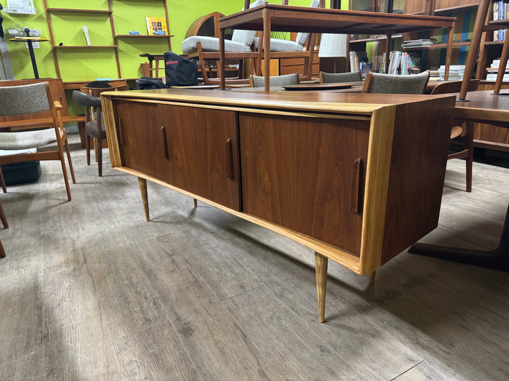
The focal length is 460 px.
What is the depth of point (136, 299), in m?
1.683
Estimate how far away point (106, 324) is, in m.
1.590
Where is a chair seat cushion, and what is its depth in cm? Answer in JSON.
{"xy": [211, 45], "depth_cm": 414.3}
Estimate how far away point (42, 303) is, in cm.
167.9
